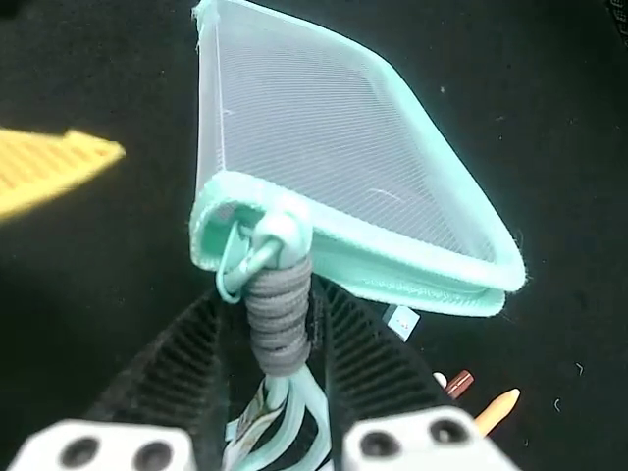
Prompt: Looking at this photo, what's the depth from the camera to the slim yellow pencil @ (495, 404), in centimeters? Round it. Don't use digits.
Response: Twenty-nine centimetres

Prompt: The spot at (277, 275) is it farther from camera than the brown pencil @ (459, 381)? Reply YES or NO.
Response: NO

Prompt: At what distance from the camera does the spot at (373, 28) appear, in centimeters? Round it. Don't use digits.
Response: Thirty-two centimetres

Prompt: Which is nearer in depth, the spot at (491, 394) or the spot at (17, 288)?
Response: The spot at (17, 288)

